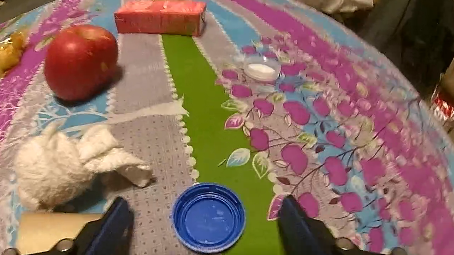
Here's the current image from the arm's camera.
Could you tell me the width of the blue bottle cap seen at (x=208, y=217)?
Roughly 4.1 centimeters
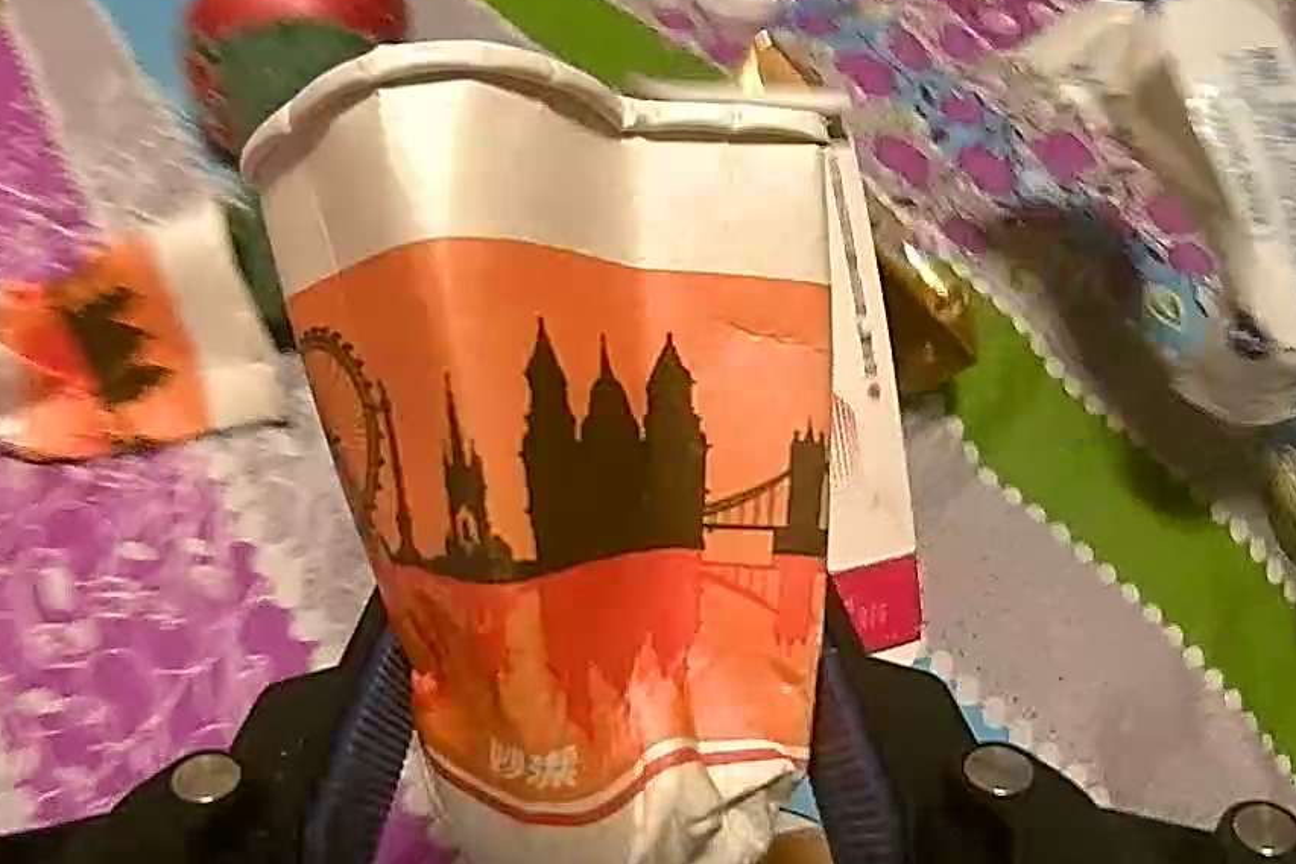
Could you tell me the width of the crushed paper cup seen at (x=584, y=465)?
Roughly 5.3 centimeters
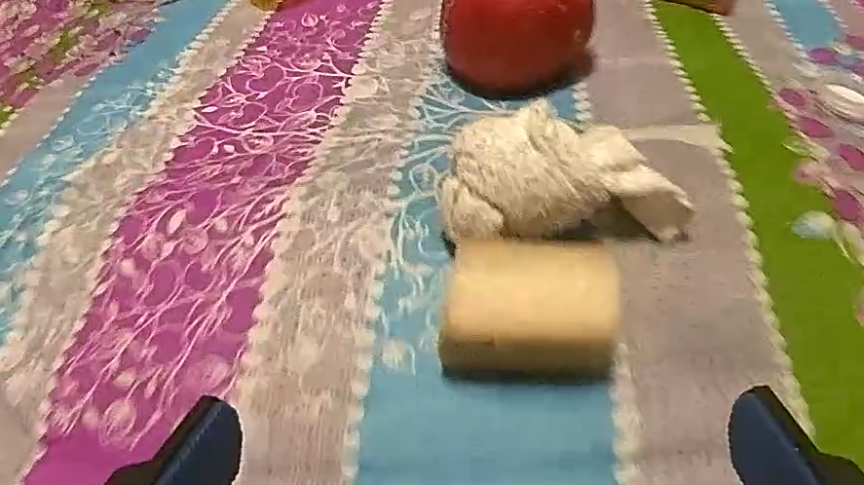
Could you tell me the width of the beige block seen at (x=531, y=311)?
Roughly 5.0 centimeters
